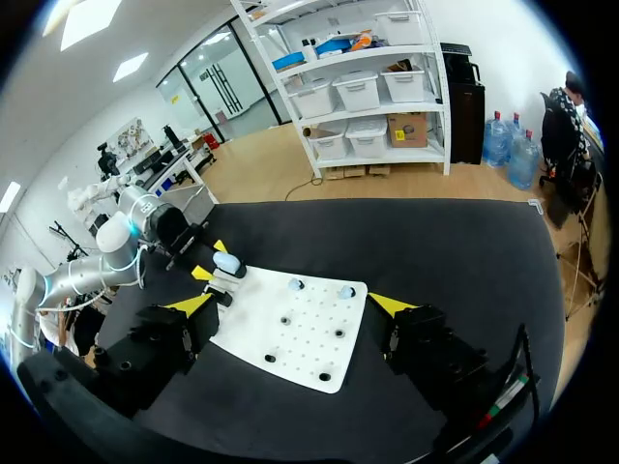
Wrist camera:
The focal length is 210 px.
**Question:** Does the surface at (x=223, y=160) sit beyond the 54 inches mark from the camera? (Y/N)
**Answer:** Y

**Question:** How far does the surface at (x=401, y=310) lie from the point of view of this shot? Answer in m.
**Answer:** 0.072 metres

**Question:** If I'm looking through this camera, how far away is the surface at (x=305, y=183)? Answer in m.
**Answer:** 1.907 metres

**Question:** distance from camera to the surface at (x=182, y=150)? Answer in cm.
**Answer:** 317.9 centimetres

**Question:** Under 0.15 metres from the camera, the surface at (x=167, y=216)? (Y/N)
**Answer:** N

